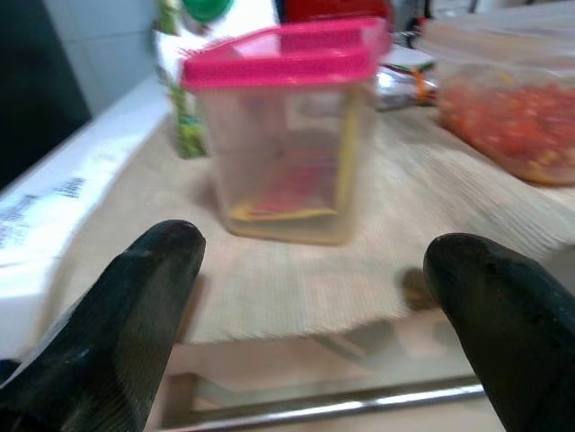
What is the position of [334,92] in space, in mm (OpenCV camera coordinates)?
(14, -35, 106)

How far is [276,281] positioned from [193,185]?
0.09 meters

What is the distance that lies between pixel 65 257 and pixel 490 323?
0.15 meters

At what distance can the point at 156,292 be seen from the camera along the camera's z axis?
0.07 metres

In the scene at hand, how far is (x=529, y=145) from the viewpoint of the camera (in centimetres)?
14.6

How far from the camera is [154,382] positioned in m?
0.07

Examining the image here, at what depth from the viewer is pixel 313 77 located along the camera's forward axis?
0.10 m

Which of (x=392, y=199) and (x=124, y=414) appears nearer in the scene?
(x=124, y=414)

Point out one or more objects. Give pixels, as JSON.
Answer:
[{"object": "tub", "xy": [285, 136]}]

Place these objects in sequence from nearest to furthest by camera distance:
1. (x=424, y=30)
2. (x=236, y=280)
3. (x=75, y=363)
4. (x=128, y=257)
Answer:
(x=75, y=363)
(x=128, y=257)
(x=236, y=280)
(x=424, y=30)

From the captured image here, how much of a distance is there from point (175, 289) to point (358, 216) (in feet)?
0.28

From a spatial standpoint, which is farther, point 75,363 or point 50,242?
point 50,242

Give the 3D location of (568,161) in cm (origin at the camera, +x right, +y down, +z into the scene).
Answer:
(10.9, -2.0, 14.0)

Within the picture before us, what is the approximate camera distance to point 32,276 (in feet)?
0.46

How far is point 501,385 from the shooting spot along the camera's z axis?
0.07m

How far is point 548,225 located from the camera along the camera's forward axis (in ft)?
0.41

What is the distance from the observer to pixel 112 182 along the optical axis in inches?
8.14
